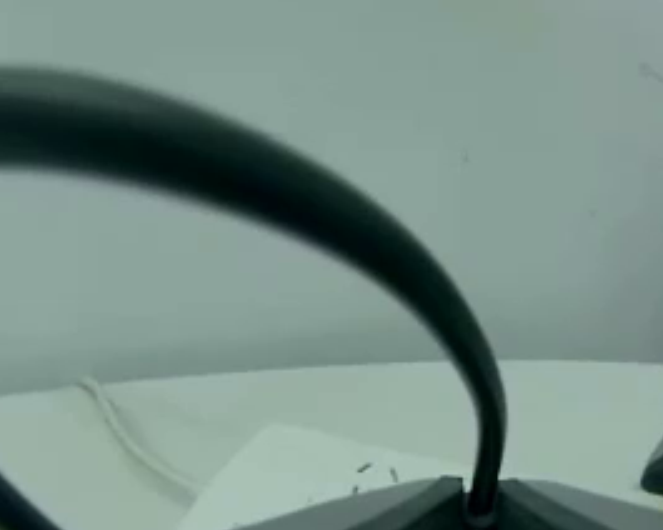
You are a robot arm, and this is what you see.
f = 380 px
Q1. How much distance separates the camera from pixel (396, 143) (inches)? Answer in JSON.
A1. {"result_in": 12.2}

Q2. How far is it from pixel (213, 273) over to pixel (389, 381) (inches)? Answer in JSON.
A2. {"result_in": 6.4}

Q3. Find the real distance, not the image one, between pixel (396, 143) and pixel (514, 3). Use inches. Answer in JSON.
A3. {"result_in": 7.1}

